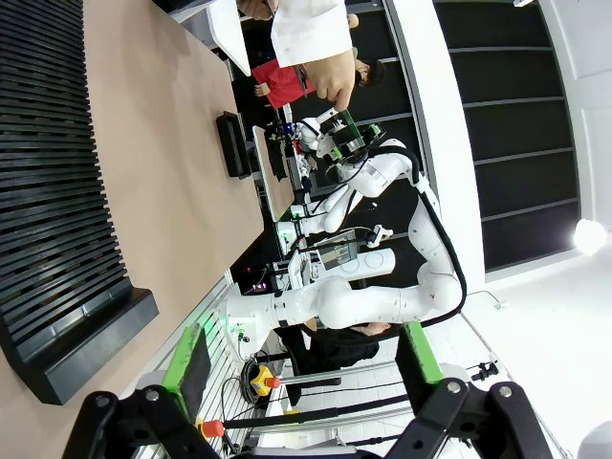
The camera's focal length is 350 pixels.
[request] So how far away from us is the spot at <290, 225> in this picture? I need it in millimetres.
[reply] Seen from the camera, the spot at <290, 225> lies at a depth of 2250 millimetres.
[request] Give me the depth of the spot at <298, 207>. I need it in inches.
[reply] The camera sees the spot at <298, 207> at a depth of 121.0 inches.
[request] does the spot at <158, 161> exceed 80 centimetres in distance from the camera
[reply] no
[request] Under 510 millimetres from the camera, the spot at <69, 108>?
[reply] yes
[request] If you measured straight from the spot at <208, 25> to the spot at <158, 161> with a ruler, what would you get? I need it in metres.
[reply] The real-world distance between the spot at <208, 25> and the spot at <158, 161> is approximately 0.776 metres.
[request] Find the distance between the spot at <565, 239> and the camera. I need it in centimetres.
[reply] The spot at <565, 239> sits 483.2 centimetres from the camera.
